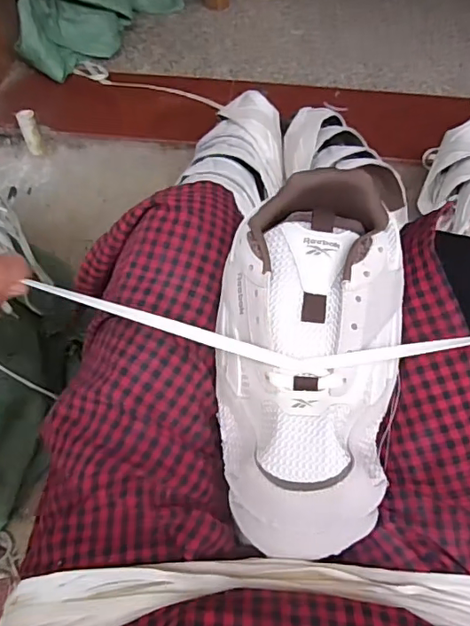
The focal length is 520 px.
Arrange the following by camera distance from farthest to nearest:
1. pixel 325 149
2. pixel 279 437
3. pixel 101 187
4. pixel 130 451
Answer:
pixel 101 187 > pixel 325 149 > pixel 130 451 > pixel 279 437

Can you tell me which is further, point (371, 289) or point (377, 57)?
point (377, 57)

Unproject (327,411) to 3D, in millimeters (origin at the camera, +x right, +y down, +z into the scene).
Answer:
(57, 60, 318)

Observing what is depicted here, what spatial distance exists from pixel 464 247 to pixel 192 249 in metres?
0.216

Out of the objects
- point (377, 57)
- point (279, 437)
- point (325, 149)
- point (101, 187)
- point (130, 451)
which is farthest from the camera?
point (377, 57)

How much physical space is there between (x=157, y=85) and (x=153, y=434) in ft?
3.014

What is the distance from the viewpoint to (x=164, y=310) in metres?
0.377

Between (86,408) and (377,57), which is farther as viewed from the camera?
(377,57)

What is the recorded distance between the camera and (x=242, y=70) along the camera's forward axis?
112.2 centimetres

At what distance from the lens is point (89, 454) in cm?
35.8

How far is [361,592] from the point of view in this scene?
317mm

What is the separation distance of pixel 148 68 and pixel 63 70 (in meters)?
0.175

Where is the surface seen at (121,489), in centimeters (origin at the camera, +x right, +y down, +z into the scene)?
(-7.4, 11.6, 34.5)

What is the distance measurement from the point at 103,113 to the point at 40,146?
5.49 inches

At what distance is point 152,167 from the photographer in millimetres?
986

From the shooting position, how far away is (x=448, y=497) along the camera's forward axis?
0.338 metres

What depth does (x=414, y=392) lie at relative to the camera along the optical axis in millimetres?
364

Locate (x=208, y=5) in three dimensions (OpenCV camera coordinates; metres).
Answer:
(-0.061, -0.725, 1.243)

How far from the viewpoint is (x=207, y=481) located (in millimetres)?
369

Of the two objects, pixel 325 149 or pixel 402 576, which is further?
pixel 325 149

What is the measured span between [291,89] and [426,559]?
97.4 centimetres

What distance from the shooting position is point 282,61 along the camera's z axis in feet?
3.760

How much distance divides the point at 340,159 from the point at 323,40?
53.8 centimetres
